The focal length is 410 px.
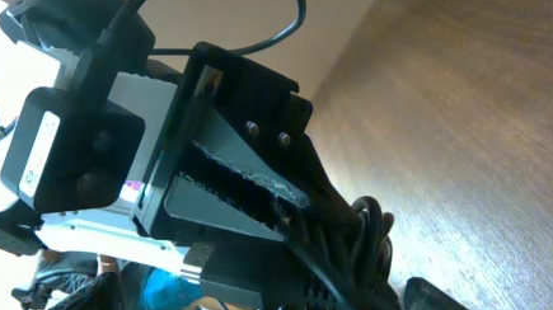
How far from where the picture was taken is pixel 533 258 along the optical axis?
0.30 m

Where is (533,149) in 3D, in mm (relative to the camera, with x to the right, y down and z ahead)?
(208, -5, 338)

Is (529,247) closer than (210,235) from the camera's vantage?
No

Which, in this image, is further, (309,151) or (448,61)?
(448,61)

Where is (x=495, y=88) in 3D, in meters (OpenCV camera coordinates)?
(0.217, -0.066, 0.412)

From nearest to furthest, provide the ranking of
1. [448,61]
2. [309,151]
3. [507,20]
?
[309,151]
[507,20]
[448,61]

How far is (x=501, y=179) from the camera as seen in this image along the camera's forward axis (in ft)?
1.16

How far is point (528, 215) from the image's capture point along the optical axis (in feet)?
1.03

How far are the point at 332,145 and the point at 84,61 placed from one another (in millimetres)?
604

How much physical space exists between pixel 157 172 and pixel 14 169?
0.06 metres

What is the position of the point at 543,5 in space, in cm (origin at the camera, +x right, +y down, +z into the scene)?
(26.0, -14.6, 40.2)

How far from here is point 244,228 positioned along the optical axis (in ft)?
0.55

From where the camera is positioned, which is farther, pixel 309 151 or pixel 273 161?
pixel 309 151

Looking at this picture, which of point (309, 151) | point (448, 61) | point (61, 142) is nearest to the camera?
point (61, 142)

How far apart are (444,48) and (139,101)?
45.5cm

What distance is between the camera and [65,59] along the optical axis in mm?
156

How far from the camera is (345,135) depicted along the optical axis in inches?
27.69

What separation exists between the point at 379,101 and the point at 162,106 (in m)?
0.50

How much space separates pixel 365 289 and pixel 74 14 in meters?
0.19

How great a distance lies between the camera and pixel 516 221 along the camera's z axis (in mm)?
322

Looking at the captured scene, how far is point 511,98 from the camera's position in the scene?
386 mm

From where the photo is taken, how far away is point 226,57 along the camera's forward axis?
0.20 meters

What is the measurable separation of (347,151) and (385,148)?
0.11 m
